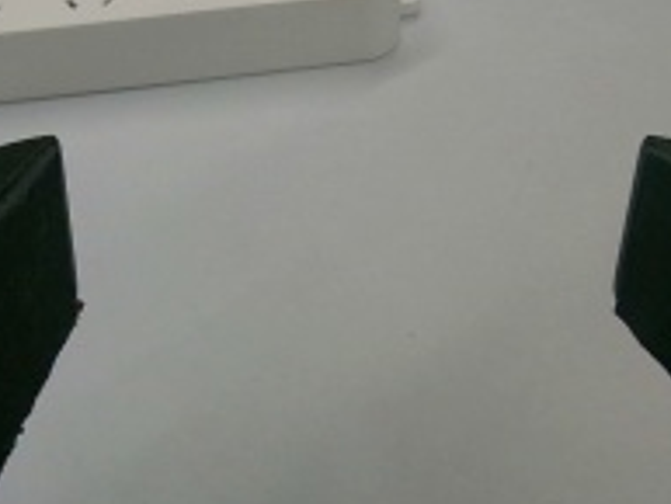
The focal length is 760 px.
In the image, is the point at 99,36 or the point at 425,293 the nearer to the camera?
the point at 425,293

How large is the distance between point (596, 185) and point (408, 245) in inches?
2.66

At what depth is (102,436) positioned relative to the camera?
19.8cm

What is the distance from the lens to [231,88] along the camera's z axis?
11.25 inches

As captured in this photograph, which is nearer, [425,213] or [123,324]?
[123,324]

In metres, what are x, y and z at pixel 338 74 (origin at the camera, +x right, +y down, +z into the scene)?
(0.001, -0.069, 0.290)

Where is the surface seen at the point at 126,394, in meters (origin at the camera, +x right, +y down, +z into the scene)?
(-0.057, 0.039, 0.205)

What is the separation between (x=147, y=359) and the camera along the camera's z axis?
212 millimetres

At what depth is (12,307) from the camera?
8.6 centimetres

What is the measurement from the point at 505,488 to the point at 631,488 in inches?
1.19

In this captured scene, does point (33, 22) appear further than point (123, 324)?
Yes

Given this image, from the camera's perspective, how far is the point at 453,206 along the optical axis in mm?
247

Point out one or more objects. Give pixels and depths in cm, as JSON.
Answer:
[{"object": "power strip", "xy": [123, 5], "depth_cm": 26.5}]

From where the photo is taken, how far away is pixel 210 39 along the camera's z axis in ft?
0.90

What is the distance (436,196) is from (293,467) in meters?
0.10

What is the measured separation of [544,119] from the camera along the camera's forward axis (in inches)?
10.73

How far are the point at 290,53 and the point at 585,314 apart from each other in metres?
0.14

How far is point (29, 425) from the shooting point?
0.20 m
